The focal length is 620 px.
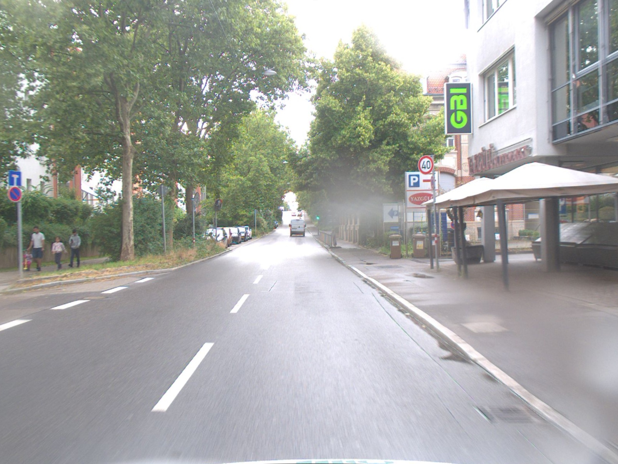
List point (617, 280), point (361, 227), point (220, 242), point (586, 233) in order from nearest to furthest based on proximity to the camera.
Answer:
point (617, 280), point (586, 233), point (220, 242), point (361, 227)

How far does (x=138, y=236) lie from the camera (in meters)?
24.9

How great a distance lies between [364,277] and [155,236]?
35.7 feet

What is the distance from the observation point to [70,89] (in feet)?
68.3

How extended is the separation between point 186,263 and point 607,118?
1636 centimetres

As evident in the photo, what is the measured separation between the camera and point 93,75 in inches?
734

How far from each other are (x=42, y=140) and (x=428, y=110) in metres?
25.8

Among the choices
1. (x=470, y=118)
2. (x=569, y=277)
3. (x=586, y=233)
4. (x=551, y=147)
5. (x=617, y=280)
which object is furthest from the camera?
(x=470, y=118)

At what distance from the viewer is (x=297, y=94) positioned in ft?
129

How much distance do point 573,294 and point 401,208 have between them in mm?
22978

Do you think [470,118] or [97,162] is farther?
[97,162]

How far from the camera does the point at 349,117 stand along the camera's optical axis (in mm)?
40577

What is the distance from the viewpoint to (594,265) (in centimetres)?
1805

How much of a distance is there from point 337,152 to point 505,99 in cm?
1737

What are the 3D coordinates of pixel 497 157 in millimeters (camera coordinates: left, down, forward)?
(-5987, -2258, 19787)

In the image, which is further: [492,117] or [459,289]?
[492,117]

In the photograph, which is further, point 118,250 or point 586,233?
point 118,250

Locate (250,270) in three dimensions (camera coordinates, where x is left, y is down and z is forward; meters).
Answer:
(2.10, 1.30, 22.42)

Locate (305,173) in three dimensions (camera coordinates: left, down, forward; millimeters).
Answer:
(241, -3696, 41017)

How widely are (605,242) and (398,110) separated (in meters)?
22.7

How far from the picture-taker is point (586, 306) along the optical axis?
33.8ft

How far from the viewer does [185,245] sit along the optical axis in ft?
101

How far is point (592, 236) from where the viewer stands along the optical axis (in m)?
18.8
